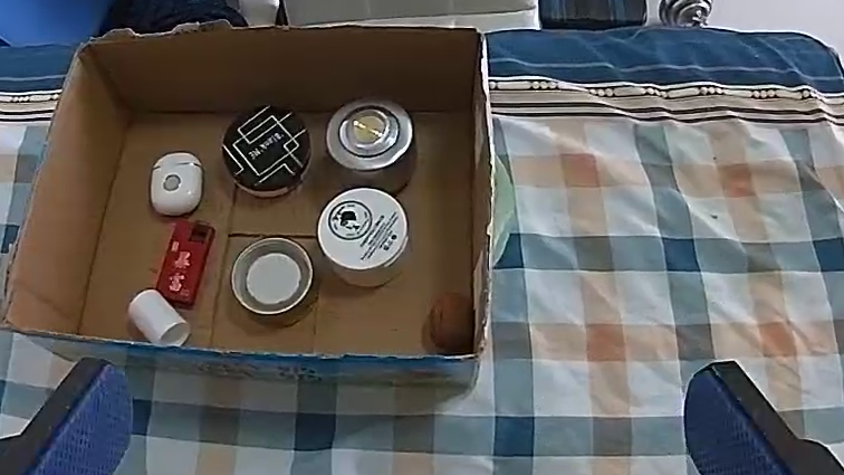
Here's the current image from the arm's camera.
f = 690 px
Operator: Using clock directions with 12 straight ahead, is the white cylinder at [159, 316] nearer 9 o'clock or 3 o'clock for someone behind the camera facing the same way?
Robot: 9 o'clock.
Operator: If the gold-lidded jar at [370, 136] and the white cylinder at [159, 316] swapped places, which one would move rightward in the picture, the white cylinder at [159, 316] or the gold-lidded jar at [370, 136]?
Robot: The white cylinder.
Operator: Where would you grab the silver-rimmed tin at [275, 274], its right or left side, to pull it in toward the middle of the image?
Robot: Right.
